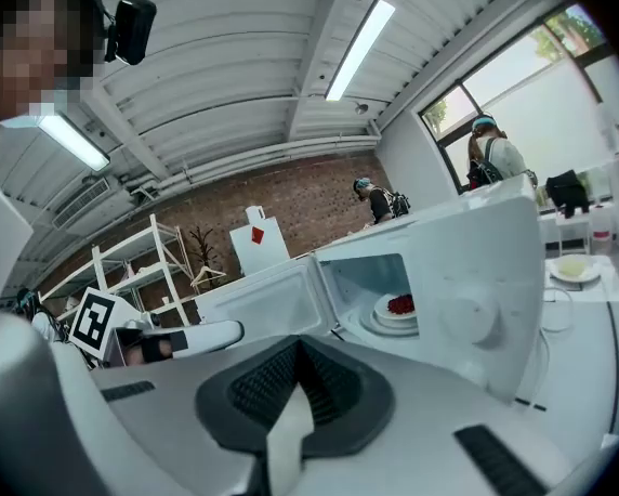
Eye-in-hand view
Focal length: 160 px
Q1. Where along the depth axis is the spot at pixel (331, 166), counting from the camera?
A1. It's roughly 98.4 inches from the lens.

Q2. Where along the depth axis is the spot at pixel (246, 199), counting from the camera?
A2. It's roughly 83.0 inches from the lens.

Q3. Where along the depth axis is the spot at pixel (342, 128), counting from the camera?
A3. It's roughly 95.4 inches from the lens.

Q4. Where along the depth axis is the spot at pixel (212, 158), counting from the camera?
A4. It's roughly 76.7 inches from the lens.

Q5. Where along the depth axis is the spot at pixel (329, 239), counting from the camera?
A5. It's roughly 92.3 inches from the lens.

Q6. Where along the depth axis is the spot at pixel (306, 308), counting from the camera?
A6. It's roughly 15.4 inches from the lens.

